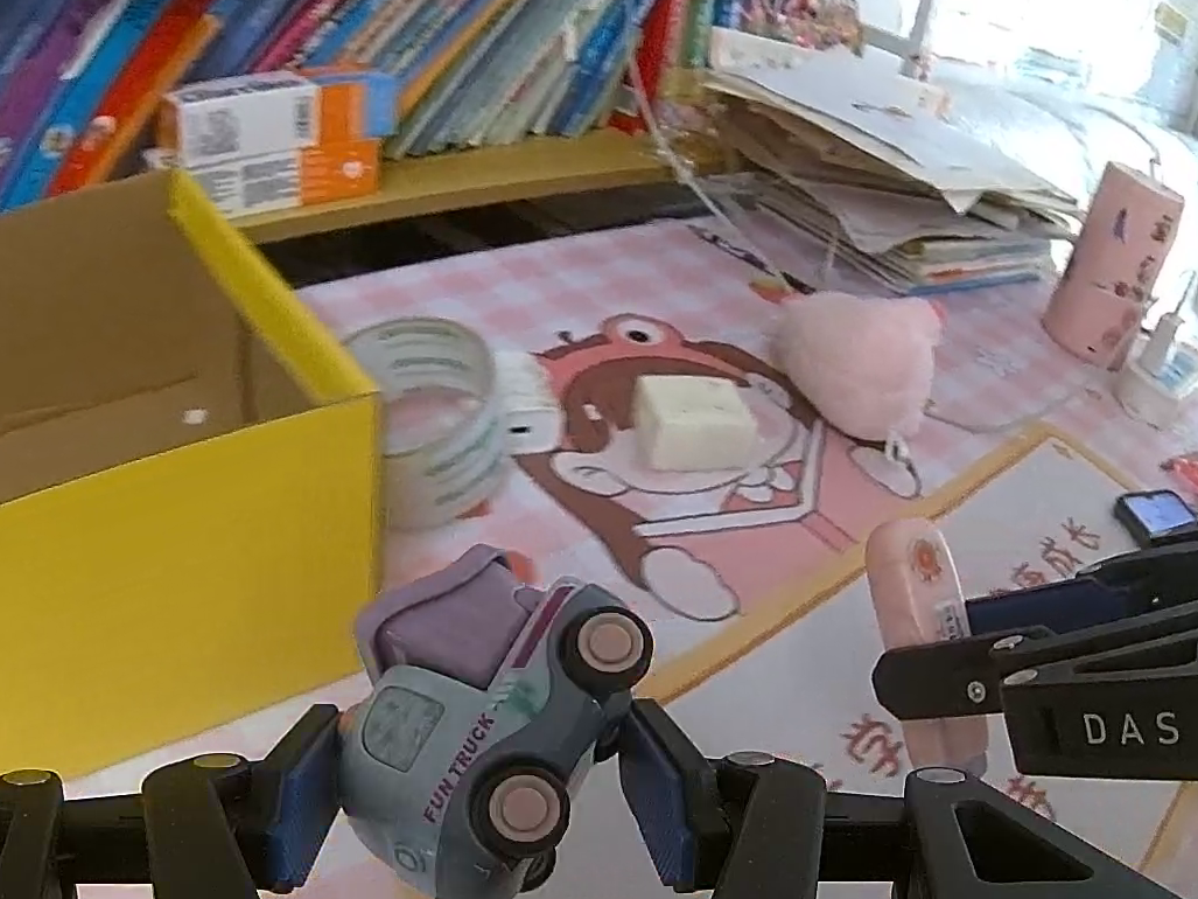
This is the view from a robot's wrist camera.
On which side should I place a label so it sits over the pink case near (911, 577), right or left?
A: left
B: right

B

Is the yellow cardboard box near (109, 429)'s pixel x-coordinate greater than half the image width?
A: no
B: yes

A

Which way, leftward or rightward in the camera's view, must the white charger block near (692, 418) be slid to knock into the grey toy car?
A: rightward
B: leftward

B

